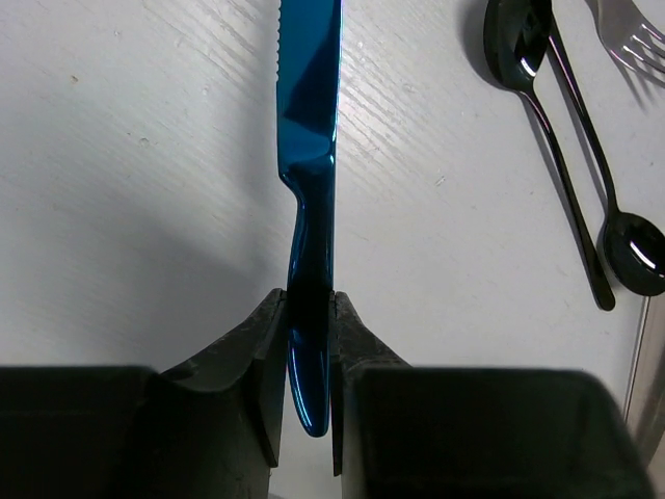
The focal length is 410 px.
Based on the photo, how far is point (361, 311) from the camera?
0.221 metres

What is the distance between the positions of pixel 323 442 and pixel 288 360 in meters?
0.113

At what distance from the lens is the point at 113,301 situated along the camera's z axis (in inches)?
7.47

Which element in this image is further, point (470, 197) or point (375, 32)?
point (470, 197)

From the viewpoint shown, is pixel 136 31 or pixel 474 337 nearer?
pixel 136 31

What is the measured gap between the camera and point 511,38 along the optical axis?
0.602 ft

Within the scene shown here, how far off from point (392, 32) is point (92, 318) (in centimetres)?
19.2

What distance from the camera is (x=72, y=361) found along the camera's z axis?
0.193 m

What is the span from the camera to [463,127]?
206 millimetres

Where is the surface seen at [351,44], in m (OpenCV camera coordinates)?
(0.012, -0.094, 0.183)

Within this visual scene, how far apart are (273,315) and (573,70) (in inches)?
8.21

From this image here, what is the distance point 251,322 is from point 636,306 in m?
0.279

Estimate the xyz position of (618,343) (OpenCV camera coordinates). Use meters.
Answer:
(0.201, 0.061, 0.275)

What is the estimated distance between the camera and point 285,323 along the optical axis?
0.388 feet

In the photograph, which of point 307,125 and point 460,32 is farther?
point 460,32

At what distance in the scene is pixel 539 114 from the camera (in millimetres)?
211

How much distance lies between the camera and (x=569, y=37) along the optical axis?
0.207 m

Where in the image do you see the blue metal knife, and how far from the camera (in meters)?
(309, 156), 0.134 meters
